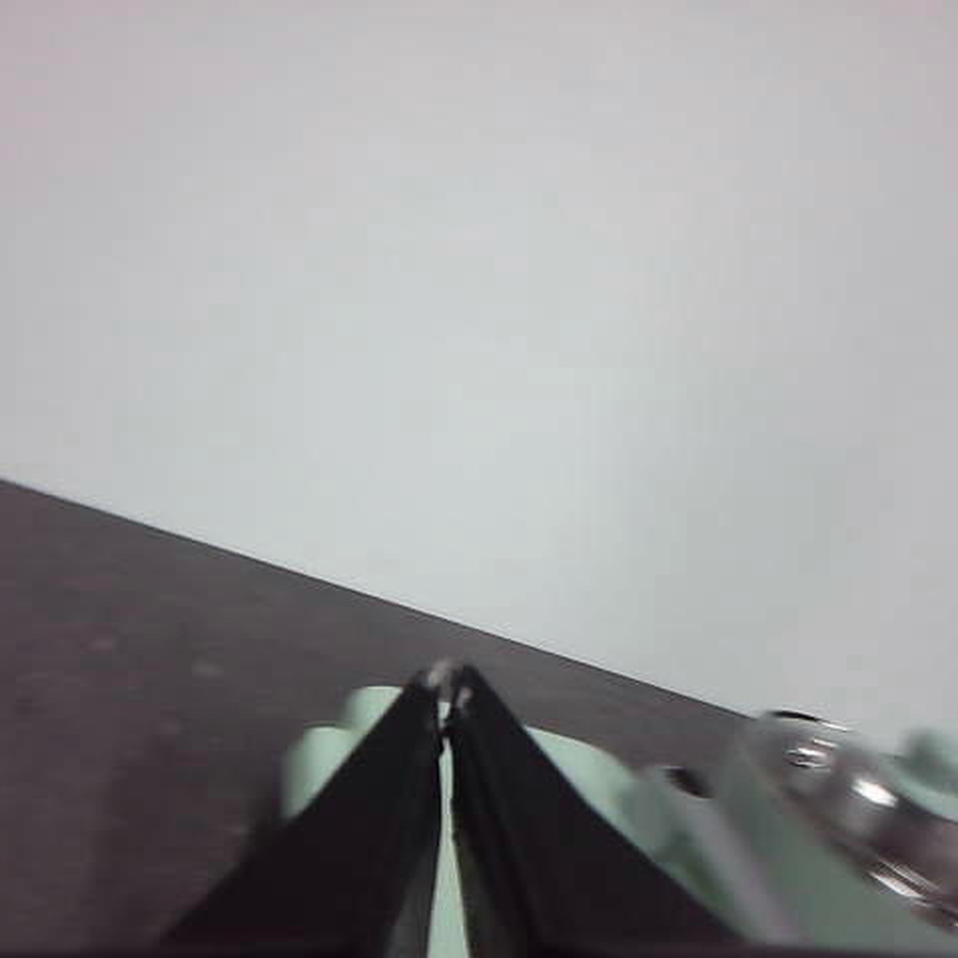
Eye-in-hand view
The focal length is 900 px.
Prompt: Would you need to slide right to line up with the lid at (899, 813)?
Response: yes

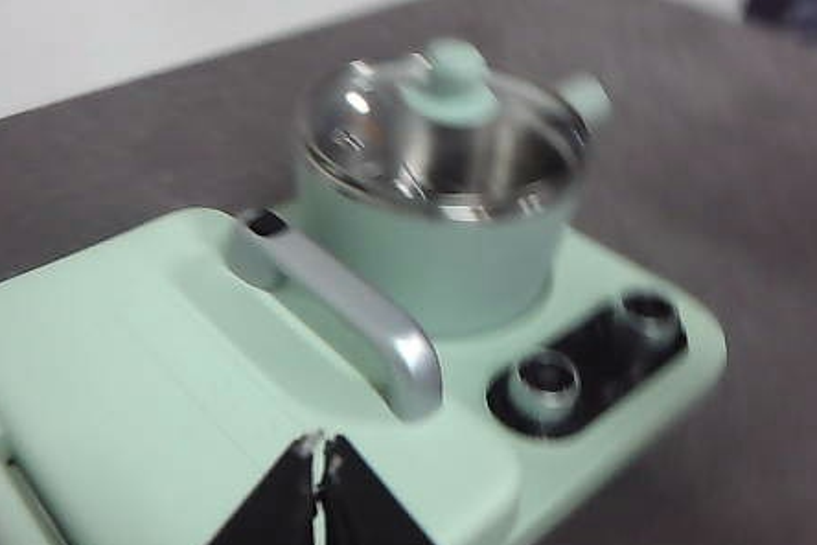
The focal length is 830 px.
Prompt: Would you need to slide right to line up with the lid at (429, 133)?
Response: yes

